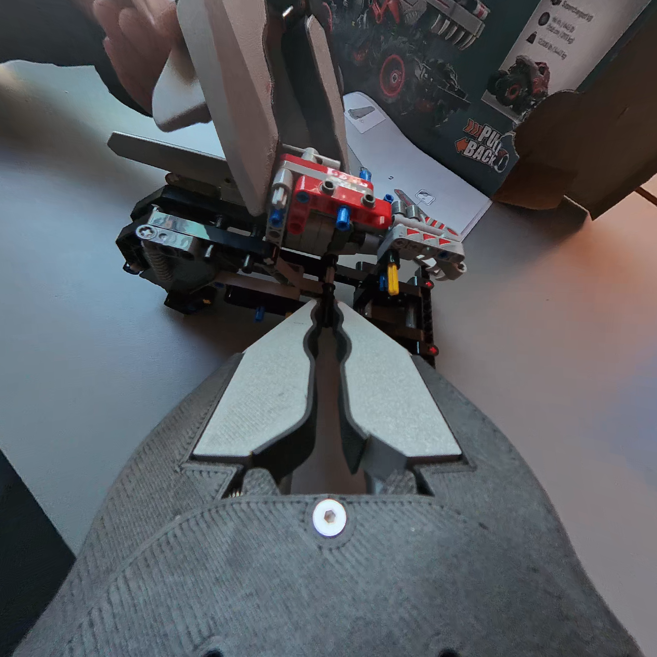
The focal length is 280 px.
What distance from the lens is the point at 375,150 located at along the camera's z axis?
0.262m

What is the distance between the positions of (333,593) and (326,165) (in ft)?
0.447

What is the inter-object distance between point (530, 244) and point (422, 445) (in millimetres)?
275

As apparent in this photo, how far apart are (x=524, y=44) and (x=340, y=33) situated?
6.37 inches

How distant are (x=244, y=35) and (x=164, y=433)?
123 millimetres

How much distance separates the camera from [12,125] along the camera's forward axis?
199mm

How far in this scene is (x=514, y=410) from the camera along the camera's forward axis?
184mm

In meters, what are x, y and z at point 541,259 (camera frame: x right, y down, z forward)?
(0.195, -0.063, 0.252)

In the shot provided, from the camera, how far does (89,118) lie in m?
0.215

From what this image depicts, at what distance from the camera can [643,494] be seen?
0.580 ft

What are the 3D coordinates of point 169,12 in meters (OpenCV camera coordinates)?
(-0.062, -0.124, 0.108)

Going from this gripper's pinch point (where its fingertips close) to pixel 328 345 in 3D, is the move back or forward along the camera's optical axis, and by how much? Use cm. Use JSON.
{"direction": "forward", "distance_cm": 2.5}

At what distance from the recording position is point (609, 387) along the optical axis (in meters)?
0.207

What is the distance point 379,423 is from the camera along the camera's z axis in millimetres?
72

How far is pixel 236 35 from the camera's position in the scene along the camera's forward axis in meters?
0.086

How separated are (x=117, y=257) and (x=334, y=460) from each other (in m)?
0.181

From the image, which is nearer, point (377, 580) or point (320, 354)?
point (377, 580)

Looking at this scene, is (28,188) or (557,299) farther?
(557,299)

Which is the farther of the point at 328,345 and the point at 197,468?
the point at 328,345

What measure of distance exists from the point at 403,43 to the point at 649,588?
41.4 centimetres

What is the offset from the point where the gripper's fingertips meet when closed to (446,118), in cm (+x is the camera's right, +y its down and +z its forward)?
(10.9, -17.8, 10.0)

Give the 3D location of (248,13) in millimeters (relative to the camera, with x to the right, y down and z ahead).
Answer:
(-27, -105, 92)

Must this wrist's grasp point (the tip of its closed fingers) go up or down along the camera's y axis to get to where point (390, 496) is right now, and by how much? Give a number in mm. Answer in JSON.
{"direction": "down", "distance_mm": 47}

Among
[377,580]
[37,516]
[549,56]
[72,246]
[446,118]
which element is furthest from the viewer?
[446,118]

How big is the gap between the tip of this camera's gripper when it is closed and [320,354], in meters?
0.038

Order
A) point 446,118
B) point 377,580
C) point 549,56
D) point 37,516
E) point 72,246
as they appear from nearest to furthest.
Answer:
1. point 377,580
2. point 37,516
3. point 72,246
4. point 549,56
5. point 446,118

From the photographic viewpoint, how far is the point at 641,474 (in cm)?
18.3
